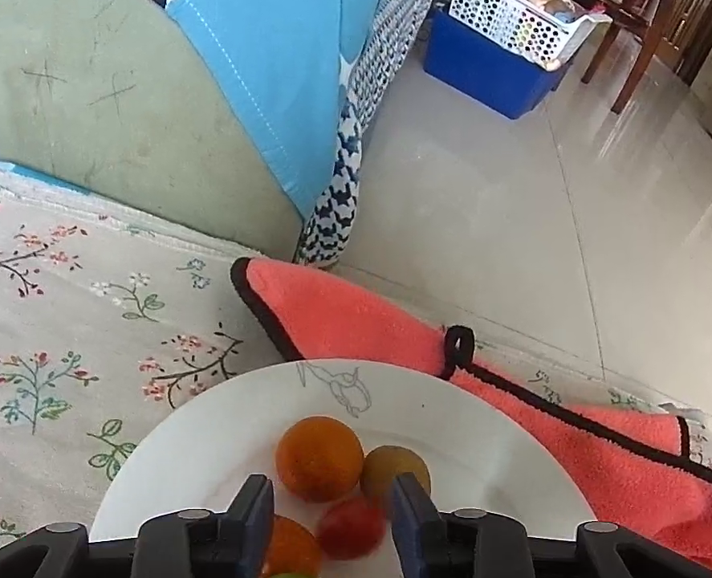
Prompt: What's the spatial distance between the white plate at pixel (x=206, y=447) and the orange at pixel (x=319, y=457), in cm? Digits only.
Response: 4.3

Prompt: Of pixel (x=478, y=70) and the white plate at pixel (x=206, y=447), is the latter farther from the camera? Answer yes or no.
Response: No.

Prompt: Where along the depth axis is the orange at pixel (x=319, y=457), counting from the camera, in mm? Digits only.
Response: 202

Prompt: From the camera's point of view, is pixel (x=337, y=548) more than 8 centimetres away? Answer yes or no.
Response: Yes.

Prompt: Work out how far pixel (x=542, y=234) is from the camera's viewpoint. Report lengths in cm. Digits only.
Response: 117.0

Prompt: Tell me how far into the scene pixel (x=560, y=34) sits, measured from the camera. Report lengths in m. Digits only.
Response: 1.405

